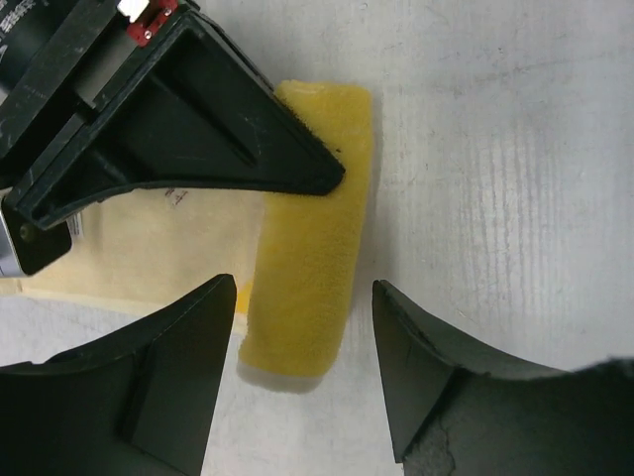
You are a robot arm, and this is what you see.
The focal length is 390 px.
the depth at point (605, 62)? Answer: 16.4 centimetres.
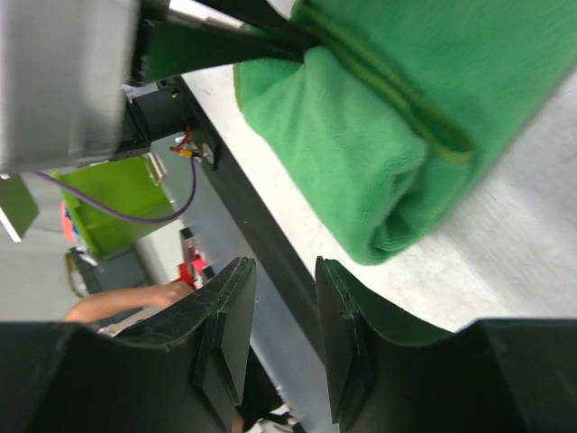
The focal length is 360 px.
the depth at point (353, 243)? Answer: 18.8 centimetres.
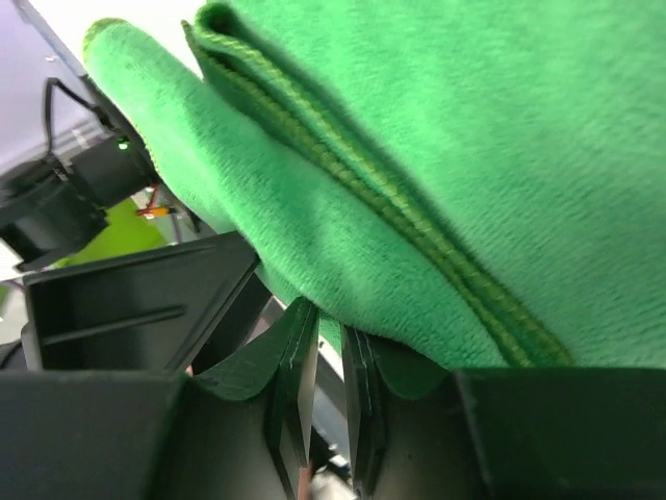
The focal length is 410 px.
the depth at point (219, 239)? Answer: 14.5 centimetres.
